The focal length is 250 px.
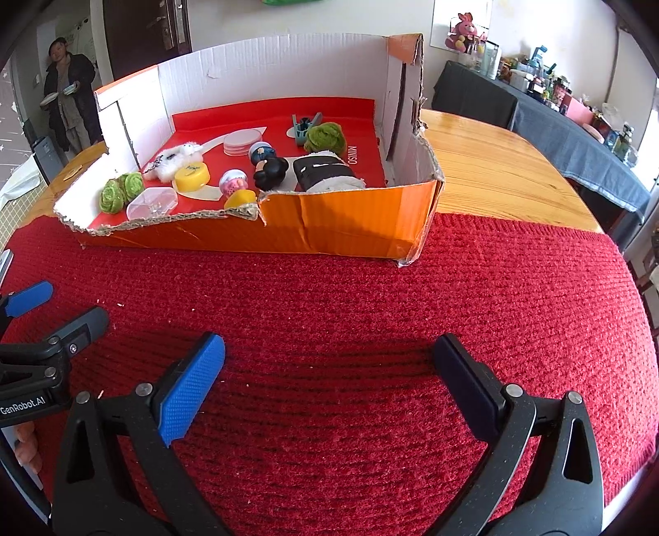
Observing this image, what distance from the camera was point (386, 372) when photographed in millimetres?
102

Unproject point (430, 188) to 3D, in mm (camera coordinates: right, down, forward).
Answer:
(42, -30, 95)

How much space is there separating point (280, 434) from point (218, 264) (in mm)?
96

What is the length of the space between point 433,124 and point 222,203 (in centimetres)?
29.2

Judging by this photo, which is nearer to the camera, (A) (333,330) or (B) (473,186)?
(A) (333,330)

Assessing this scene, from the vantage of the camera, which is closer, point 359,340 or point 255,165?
point 359,340

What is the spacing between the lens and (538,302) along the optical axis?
11.9 centimetres

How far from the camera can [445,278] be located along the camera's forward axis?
0.131 metres

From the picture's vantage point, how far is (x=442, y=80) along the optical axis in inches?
35.40

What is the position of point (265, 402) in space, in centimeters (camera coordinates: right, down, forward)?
(-2.6, 5.9, 9.3)

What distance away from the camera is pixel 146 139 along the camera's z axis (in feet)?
0.706

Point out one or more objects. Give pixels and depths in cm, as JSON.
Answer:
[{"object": "red sheet", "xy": [362, 154], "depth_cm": 20.4}]

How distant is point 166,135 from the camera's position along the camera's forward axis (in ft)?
0.826

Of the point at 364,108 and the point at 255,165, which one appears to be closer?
the point at 255,165

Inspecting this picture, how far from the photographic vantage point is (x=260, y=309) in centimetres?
12.1

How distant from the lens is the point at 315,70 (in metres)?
0.215

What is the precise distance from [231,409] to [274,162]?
0.151 metres

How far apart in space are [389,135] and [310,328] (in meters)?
0.179
